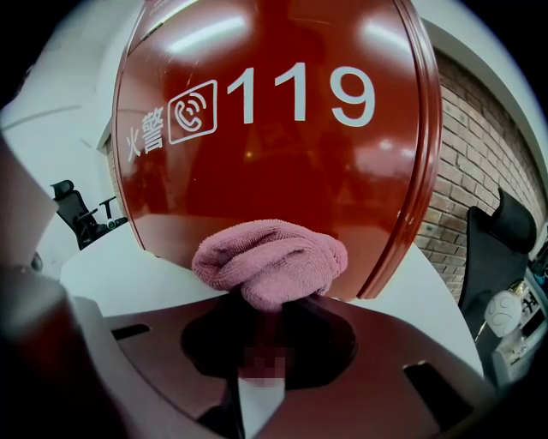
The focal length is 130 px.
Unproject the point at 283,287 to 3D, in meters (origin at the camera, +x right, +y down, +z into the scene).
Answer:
(0.008, 0.043, 0.082)

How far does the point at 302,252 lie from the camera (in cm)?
9.0

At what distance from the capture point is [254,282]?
0.08 m

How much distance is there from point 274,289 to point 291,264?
0.067 ft

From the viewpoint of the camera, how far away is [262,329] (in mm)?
84

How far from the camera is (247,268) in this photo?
81 millimetres

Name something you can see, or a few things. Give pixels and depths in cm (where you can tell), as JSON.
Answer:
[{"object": "red fire extinguisher box", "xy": [282, 146]}, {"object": "bunched pink cloth", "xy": [269, 257], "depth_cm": 8.5}]

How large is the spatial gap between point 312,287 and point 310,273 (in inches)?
0.41

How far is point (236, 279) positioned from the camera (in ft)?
0.27

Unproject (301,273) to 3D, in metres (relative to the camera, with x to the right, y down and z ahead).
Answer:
(0.021, 0.034, 0.086)

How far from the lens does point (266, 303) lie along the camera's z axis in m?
0.08

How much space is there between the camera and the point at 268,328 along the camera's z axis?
84mm

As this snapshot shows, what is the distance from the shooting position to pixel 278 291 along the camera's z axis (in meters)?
0.08
